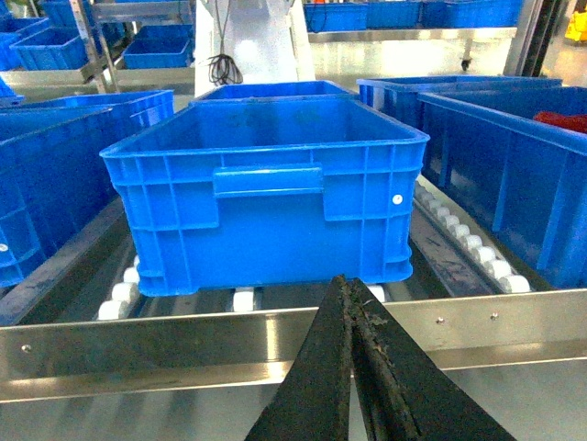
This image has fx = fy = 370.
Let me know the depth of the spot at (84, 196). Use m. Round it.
About 0.59 m.

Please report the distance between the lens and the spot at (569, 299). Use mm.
About 367 mm.

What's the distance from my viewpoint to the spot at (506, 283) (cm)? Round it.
About 43 cm.

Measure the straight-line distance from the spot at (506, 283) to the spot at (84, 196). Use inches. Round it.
About 25 in.

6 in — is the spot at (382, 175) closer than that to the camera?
No.

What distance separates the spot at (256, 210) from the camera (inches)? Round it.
About 15 in.

